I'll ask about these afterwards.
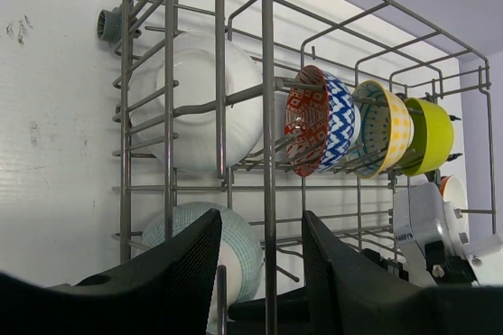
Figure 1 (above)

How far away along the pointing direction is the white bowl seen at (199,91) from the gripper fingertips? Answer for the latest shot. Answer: 12.4 centimeters.
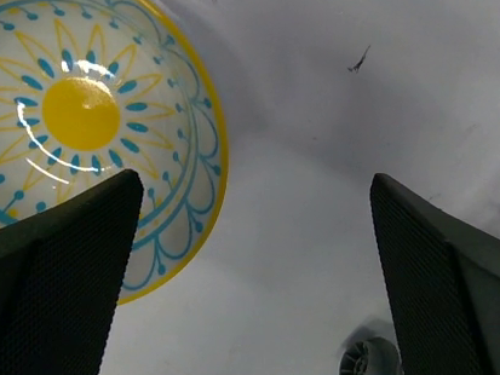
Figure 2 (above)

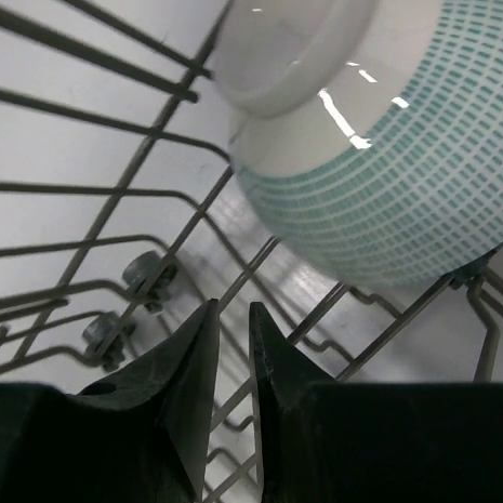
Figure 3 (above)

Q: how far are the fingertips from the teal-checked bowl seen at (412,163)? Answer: 8.0 centimeters.
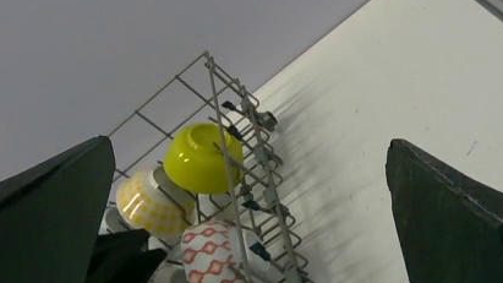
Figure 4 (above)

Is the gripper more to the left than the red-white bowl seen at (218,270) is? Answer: No.
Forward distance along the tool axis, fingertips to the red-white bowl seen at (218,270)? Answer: 8.4 centimeters.
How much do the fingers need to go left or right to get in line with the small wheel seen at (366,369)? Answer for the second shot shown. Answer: 5.3 centimeters right.
